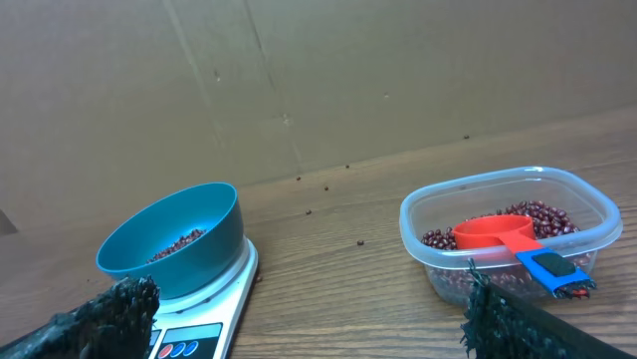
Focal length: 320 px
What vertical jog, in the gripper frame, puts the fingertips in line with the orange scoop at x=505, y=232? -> Down: 7.3 cm.
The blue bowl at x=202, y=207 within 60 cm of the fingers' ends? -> Yes.
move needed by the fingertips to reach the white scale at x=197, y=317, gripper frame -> Left: 12.5 cm / down: 20.1 cm / forward: 17.3 cm.
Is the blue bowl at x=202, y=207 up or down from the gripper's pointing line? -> Down.
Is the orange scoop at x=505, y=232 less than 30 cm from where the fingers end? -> Yes.
